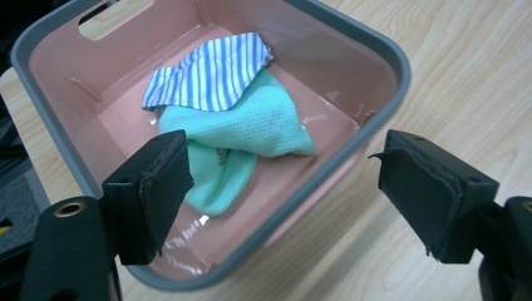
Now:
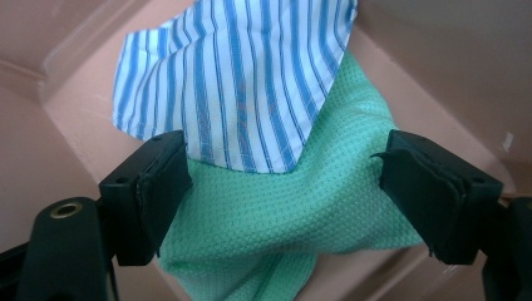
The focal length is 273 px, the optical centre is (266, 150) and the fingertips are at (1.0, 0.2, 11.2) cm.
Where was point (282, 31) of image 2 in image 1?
[232, 61]
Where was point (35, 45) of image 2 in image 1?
[101, 82]
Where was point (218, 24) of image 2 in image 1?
[200, 55]
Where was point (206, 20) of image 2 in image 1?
[194, 55]
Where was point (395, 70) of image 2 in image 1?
[292, 79]
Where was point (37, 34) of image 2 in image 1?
[104, 76]
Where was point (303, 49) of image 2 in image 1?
[240, 66]
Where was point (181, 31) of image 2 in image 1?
[182, 63]
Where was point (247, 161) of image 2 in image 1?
[210, 107]
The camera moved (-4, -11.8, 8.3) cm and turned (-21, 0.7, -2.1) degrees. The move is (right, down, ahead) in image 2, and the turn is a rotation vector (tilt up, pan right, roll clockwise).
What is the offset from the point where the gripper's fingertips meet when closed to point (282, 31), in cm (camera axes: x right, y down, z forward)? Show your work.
Same point in image 1: (232, 61)
Lens distortion: small
Corrected for the turn = (232, 61) rotated by (21, -0.7, 2.1) degrees = (227, -74)
Shift in y = -74 - 31 = -105 px
Pixels from centre = -74 - 150 = -224 px
Depth = (focal length * move down - pixels from centre * move ahead) / shift = (273 * (-11.8) - (-224) * 8.3) / (-105) = (-3221.4 - (-1859.2)) / (-105) = -1362.2 / (-105) = 13.0 cm
Right of the camera = (x - centre x) * depth / focal length = (282 - 266) * 13.0 / 273 = 0.8 cm
Down from the camera = (y - centre y) * depth / focal length = (31 - 150) * 13.0 / 273 = -5.7 cm
Offset = (right, down, depth) - fingertips = (0.8, -5.7, 13.0) - (1.0, 0.2, 11.2) = (-0.2, -5.9, 1.8) cm
Would closing now pinch that exact spot? no
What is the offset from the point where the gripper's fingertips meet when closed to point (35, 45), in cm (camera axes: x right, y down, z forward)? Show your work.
Same point in image 1: (101, 82)
Lens distortion: small
Corrected for the turn = (101, 82) rotated by (21, -0.7, 2.1) degrees = (69, -50)
Shift in y = -50 - 45 = -95 px
Pixels from centre = -50 - 150 = -200 px
Depth = (focal length * move down - pixels from centre * move ahead) / shift = (273 * (-11.8) - (-200) * 8.3) / (-95) = (-3221.4 - (-1660)) / (-95) = -1561.4 / (-95) = 16.4 cm
Right of the camera ≈ -14.0 cm
Down from the camera ≈ -6.4 cm
Offset = (right, down, depth) - fingertips = (-14.0, -6.4, 16.4) - (1.0, 0.2, 11.2) = (-15.0, -6.6, 5.2) cm
Would closing now pinch that exact spot? no
